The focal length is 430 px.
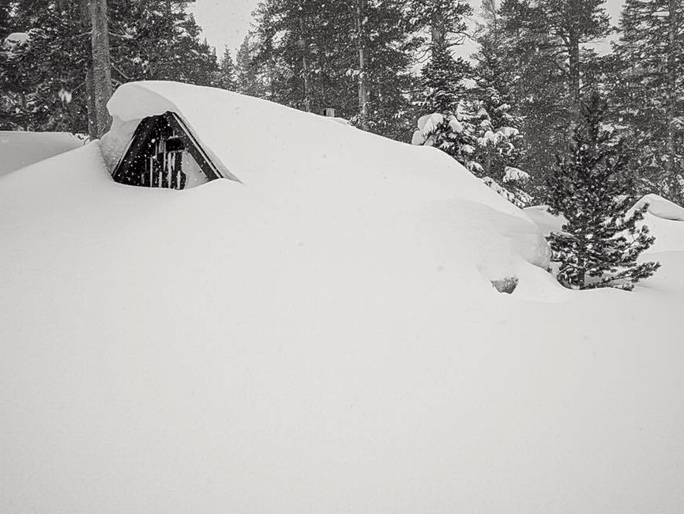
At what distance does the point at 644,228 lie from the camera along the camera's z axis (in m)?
7.05

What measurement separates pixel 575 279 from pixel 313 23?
1719cm

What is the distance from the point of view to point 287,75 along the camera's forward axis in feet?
84.8

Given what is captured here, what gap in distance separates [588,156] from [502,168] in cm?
782

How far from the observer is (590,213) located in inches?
283

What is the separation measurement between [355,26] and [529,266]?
1467 cm

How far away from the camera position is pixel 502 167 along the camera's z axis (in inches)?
584

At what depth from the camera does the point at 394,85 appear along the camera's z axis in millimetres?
18592

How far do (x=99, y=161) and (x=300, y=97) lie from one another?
17.6 meters

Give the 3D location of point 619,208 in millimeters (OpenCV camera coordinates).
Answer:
(4621, -806, 7060)

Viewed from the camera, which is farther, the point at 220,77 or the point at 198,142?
the point at 220,77

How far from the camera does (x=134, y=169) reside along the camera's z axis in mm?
6004

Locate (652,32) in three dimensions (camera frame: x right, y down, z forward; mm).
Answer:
(15010, -10867, 20733)

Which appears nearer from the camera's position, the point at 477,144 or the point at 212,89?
the point at 212,89

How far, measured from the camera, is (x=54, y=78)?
14.4m

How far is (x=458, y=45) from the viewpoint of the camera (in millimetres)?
17175

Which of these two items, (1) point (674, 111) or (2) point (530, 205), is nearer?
(2) point (530, 205)

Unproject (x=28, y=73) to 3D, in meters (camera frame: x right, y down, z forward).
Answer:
(-10.88, -6.36, 15.00)

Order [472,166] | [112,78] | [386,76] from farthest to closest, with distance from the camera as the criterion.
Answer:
[386,76]
[112,78]
[472,166]

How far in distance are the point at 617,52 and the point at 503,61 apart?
16.7 ft

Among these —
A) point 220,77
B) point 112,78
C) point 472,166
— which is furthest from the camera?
point 220,77

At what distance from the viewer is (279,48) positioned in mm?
19730

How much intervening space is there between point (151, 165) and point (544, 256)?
584 cm
